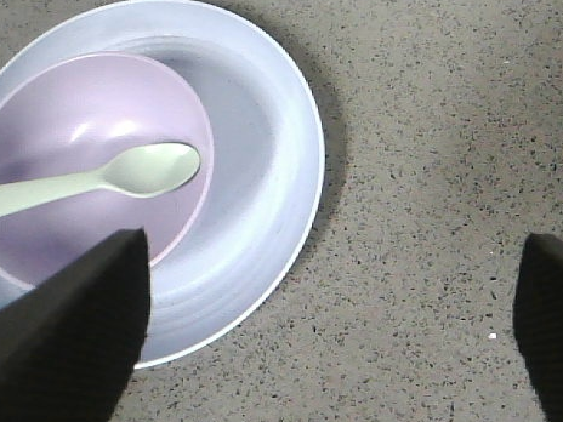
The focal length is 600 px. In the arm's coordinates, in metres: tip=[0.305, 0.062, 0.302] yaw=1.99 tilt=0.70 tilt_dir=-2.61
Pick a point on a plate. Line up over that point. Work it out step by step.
Plate: at (243, 244)
Spot straight below the gripper: (369, 307)
Gap right in the picture ≈ -0.074 m
Gap up in the picture ≈ 0.034 m
Picture right, in the arm's axes = (cos(yaw), sin(yaw)) = (cos(1.99), sin(1.99)) = (-0.407, 0.913)
Picture up, in the arm's axes = (-sin(yaw), cos(yaw)) = (-0.913, -0.407)
Move = gap right × picture right + gap up × picture up = -0.074 × (-0.407, 0.913) + 0.034 × (-0.913, -0.407) = (-0.001, -0.081) m
Target = tip + move = (0.305, 0.062) + (-0.001, -0.081) = (0.304, -0.019) m
Length of the move = √((-0.001)² + (-0.081)²) = 0.081 m
Lined up already (within 0.02 m)? 0.081 ≥ 0.02, so no
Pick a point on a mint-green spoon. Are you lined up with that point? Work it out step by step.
Mint-green spoon: at (151, 169)
Spot straight below the gripper: (369, 307)
Gap right in the picture ≈ -0.132 m
Gap up in the picture ≈ 0.078 m
Picture right, in the arm's axes = (cos(yaw), sin(yaw)) = (cos(1.99), sin(1.99)) = (-0.407, 0.913)
Picture up, in the arm's axes = (-sin(yaw), cos(yaw)) = (-0.913, -0.407)
Move = gap right × picture right + gap up × picture up = -0.132 × (-0.407, 0.913) + 0.078 × (-0.913, -0.407) = (-0.017, -0.152) m
Target = tip + move = (0.305, 0.062) + (-0.017, -0.152) = (0.288, -0.090) m
Length of the move = √((-0.017)² + (-0.152)²) = 0.153 m
Lined up (within 0.02 m)? 0.153 ≥ 0.02, so no
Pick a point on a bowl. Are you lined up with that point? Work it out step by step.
Bowl: at (94, 107)
Spot straight below the gripper: (369, 307)
Gap right in the picture ≈ -0.175 m
Gap up in the picture ≈ 0.121 m
Picture right, in the arm's axes = (cos(yaw), sin(yaw)) = (cos(1.99), sin(1.99)) = (-0.407, 0.913)
Picture up, in the arm's axes = (-sin(yaw), cos(yaw)) = (-0.913, -0.407)
Move = gap right × picture right + gap up × picture up = -0.175 × (-0.407, 0.913) + 0.121 × (-0.913, -0.407) = (-0.039, -0.209) m
Target = tip + move = (0.305, 0.062) + (-0.039, -0.209) = (0.266, -0.147) m
Length of the move = √((-0.039)² + (-0.209)²) = 0.213 m
Lined up (within 0.02 m)? 0.213 ≥ 0.02, so no
